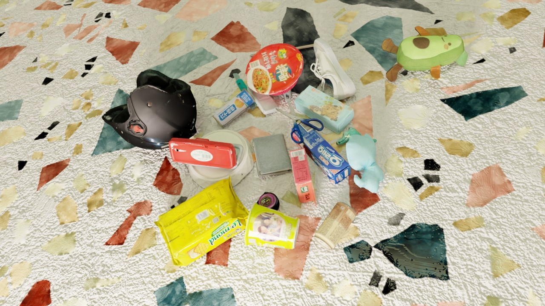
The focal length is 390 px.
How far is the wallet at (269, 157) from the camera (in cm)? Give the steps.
Edge pixels: (268, 135), (276, 174)
Actual span ≈ 11.7 cm
Span in the image = √((276 - 268)² + (174 - 135)²) = 40 px
Depth = focal length · actual span / span in the image = 390 · 11.7 / 40 = 114.1 cm
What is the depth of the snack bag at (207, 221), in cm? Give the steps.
Edge pixels: (167, 246), (241, 202)
Actual span ≈ 23.2 cm
Span in the image = √((241 - 167)² + (246 - 202)²) = 86 px
Depth = focal length · actual span / span in the image = 390 · 23.2 / 86 = 105.2 cm
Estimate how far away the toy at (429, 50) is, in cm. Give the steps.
Edge pixels: (382, 49), (464, 44)
Actual span ≈ 25.2 cm
Span in the image = √((464 - 382)² + (49 - 44)²) = 82 px
Depth = focal length · actual span / span in the image = 390 · 25.2 / 82 = 119.9 cm
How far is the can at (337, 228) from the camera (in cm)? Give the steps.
Edge pixels: (350, 206), (323, 241)
Actual span ≈ 11.1 cm
Span in the image = √((350 - 323)² + (241 - 206)²) = 44 px
Depth = focal length · actual span / span in the image = 390 · 11.1 / 44 = 98.4 cm
